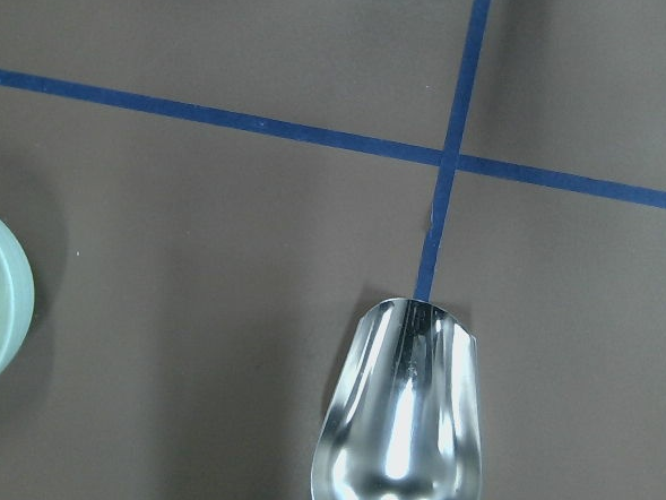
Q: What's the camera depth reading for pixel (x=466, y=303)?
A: About 327 mm
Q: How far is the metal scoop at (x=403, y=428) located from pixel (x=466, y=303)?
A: About 85 mm
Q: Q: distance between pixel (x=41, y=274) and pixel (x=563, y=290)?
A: About 331 mm
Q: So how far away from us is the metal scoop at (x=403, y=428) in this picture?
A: About 308 mm
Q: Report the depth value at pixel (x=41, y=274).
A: About 337 mm
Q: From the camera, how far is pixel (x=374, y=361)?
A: About 315 mm
